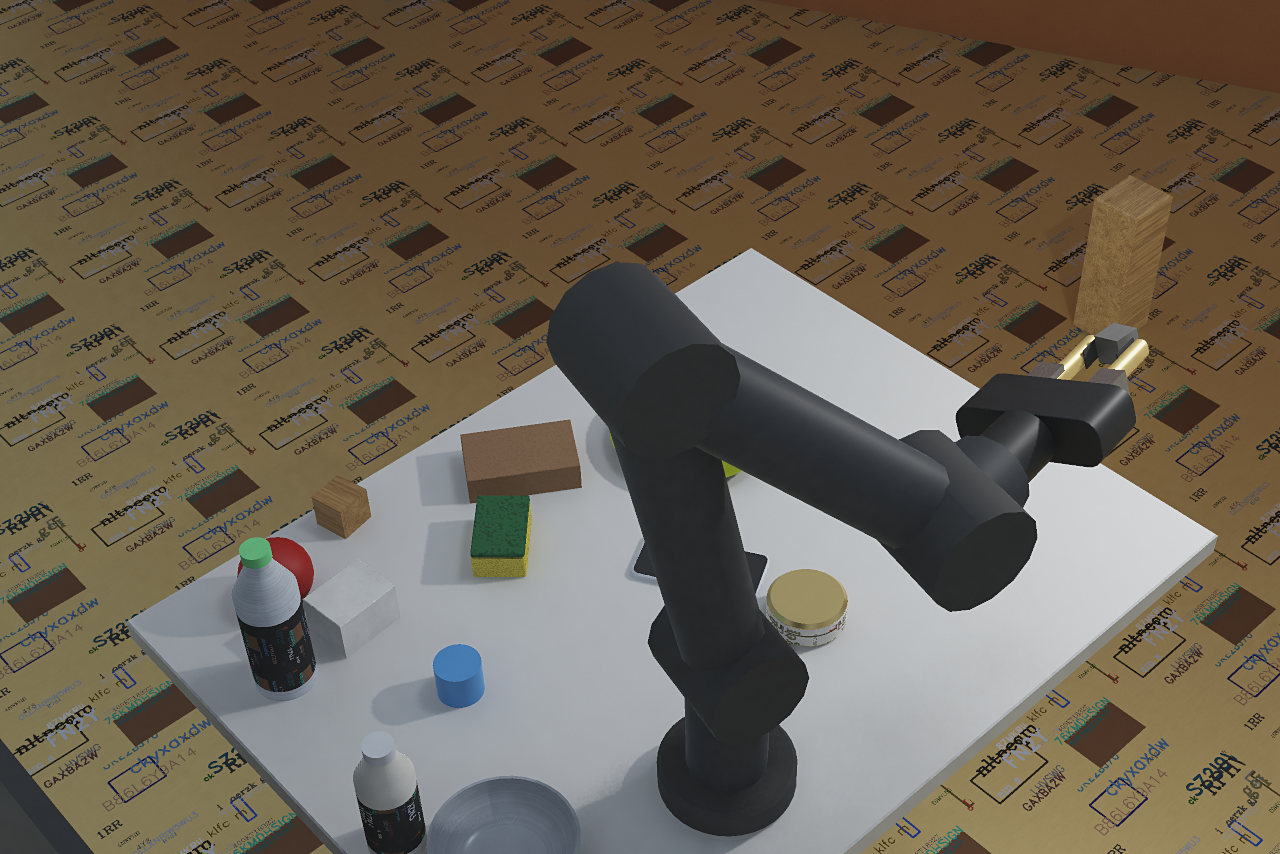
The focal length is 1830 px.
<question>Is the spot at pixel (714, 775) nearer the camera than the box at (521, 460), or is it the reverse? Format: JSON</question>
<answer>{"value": "spot at pixel (714, 775)"}</answer>
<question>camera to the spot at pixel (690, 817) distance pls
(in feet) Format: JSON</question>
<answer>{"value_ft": 5.7}</answer>
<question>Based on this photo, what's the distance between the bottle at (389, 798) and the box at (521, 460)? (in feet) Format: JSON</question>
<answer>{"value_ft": 1.7}</answer>
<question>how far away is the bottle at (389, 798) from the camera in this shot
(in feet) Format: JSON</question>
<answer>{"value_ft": 5.4}</answer>
